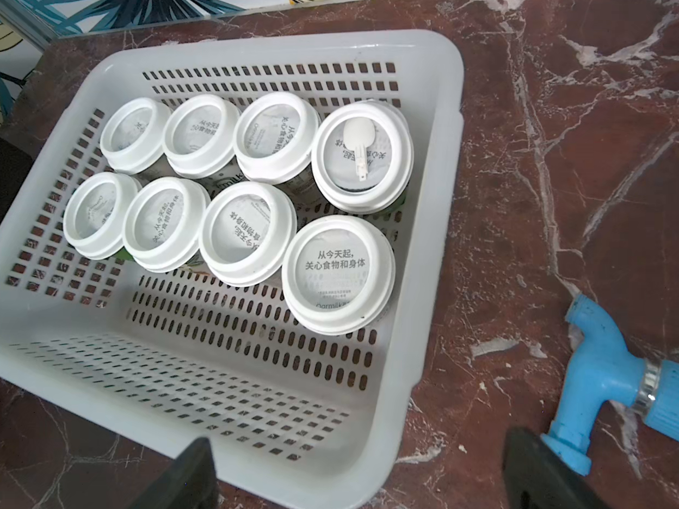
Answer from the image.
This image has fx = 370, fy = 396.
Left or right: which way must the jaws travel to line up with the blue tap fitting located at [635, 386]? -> It's right for the blue tap fitting located at [635, 386].
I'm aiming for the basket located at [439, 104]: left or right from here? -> Pretty sure it's right.
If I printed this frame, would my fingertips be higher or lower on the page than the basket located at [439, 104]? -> The fingertips are lower in the frame.
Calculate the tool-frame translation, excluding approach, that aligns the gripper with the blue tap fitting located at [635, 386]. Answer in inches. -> Aligning the claw with the blue tap fitting located at [635, 386] in the gripper's own frame takes 6.1in right and 2.9in down.
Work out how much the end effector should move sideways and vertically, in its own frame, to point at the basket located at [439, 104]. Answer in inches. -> To center the basket located at [439, 104] on the tool axis, the gripper moves 1.8in right and 2.2in up.
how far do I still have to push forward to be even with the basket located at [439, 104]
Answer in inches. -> About 6.6in along the axis.
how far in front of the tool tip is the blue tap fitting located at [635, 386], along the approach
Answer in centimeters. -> 8.8cm in the pointing direction.
